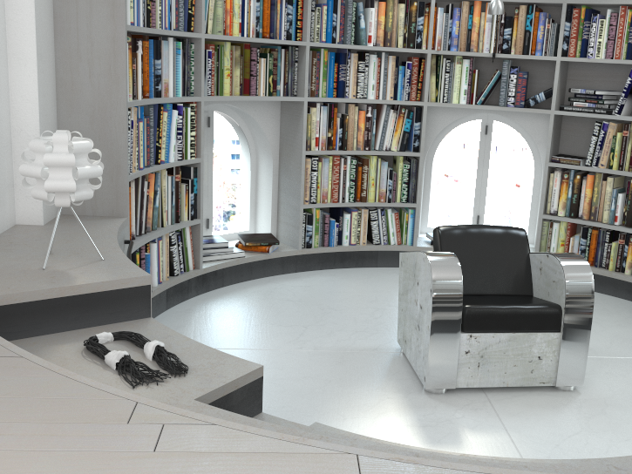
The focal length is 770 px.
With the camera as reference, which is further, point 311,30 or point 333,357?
point 311,30

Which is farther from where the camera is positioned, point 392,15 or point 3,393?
point 392,15

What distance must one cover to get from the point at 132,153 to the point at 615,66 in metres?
3.54

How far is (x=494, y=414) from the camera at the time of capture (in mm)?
3516

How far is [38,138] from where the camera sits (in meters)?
3.14

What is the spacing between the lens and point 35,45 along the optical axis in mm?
3627

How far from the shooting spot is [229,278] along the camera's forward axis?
535 cm

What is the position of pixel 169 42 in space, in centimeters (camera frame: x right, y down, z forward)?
(-85, -114, 458)

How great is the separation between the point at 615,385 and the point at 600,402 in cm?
26

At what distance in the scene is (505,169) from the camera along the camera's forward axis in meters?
30.9

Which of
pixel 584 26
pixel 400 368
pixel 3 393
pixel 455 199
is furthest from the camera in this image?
pixel 455 199

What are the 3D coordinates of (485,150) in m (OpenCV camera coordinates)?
(1.37, -0.70, 6.20)

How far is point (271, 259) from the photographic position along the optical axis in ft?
18.4

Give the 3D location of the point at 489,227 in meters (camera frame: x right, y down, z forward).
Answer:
(0.95, -0.05, 4.19)

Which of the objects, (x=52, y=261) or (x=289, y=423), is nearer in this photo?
(x=289, y=423)

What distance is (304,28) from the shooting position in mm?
5391

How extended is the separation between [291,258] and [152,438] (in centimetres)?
395

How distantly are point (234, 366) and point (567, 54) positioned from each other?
3.95 metres

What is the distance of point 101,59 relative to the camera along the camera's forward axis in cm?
391

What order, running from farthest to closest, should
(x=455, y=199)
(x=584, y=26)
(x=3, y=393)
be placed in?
1. (x=455, y=199)
2. (x=584, y=26)
3. (x=3, y=393)

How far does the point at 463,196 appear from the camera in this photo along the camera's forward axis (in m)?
30.9

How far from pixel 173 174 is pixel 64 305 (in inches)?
79.3

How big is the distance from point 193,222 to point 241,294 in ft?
1.95
